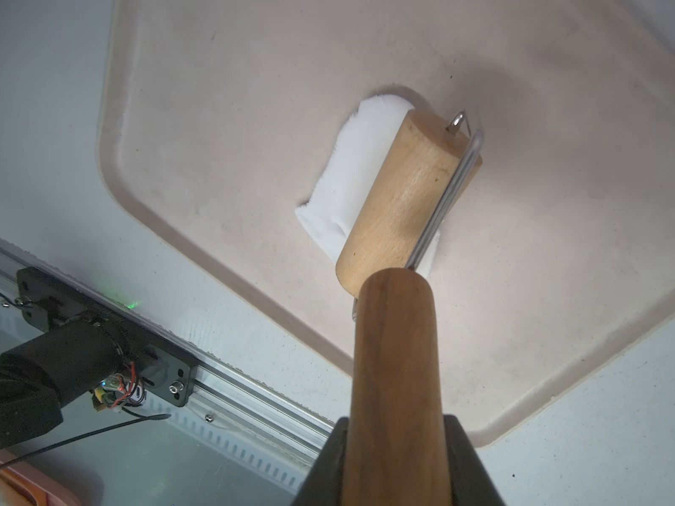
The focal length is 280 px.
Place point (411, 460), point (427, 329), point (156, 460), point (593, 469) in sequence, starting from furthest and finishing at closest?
point (156, 460), point (593, 469), point (427, 329), point (411, 460)

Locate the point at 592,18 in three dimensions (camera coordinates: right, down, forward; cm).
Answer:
(13.0, -11.2, 13.3)

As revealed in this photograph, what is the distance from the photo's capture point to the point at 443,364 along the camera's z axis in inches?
8.94

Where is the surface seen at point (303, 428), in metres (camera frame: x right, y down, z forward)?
(-0.036, 0.181, 0.314)

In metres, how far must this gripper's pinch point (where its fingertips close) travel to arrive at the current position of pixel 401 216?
0.08

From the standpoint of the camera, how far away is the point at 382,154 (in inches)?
7.28

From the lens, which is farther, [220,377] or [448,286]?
[220,377]

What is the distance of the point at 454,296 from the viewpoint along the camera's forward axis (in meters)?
0.20

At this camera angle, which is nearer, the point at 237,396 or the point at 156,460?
the point at 237,396

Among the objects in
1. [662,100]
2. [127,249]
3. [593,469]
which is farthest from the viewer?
[127,249]

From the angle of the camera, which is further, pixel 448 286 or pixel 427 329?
pixel 448 286

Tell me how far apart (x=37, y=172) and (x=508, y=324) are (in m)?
0.43

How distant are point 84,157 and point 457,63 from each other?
311 mm

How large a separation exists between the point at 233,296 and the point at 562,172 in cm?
27.5

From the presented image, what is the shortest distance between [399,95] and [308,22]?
0.222 ft

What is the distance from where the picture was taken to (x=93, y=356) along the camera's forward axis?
1.018 feet

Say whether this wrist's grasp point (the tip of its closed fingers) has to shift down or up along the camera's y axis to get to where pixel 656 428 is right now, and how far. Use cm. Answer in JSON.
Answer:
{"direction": "down", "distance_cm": 7.3}

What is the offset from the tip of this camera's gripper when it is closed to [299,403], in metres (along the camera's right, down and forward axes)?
(-0.054, 0.096, 0.210)

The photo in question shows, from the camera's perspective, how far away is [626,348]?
17.4 cm

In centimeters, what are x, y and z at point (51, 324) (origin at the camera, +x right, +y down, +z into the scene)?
(-31.5, 7.5, 35.4)

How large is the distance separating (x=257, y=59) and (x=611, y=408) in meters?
0.35

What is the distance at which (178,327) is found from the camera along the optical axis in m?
0.32

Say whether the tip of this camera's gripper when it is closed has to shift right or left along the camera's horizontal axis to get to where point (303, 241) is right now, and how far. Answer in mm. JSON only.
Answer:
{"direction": "left", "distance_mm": 41}

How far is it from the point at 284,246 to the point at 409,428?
0.616ft

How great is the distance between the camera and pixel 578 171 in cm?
15.4

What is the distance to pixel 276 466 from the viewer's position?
0.35 metres

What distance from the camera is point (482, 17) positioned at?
0.15m
